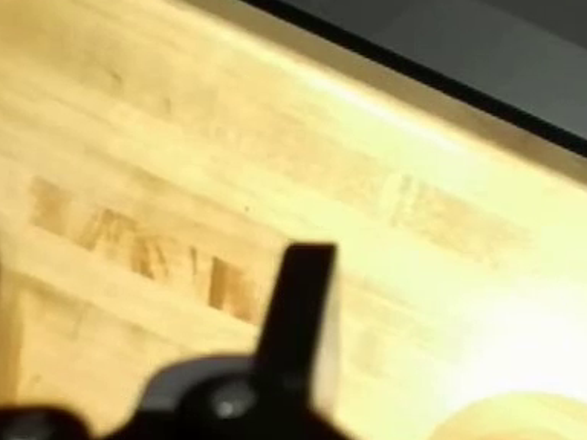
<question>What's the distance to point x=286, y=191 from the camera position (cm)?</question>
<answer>around 51.0 centimeters</answer>
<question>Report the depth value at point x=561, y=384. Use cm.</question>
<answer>around 50.8 centimeters</answer>
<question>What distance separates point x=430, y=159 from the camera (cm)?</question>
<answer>around 48.2 centimeters</answer>
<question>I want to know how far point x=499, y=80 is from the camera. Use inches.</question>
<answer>around 58.8 inches</answer>
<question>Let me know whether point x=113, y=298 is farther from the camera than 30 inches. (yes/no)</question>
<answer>no</answer>
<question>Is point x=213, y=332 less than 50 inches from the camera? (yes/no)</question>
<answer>yes</answer>
